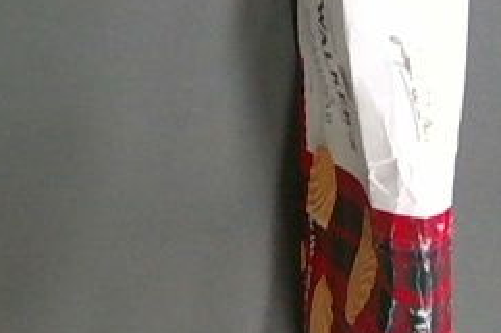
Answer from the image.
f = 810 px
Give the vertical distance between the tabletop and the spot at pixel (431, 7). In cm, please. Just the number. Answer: 10.6
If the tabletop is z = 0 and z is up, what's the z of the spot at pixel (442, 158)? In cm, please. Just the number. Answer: 10.7
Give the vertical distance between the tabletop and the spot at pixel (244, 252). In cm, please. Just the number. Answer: 0.0
